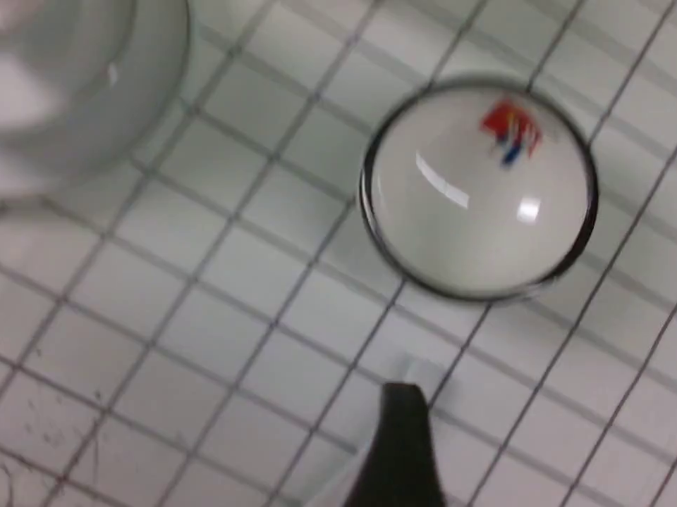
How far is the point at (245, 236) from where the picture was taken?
329 mm
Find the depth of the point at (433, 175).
328 mm
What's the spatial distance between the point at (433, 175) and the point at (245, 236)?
102 mm
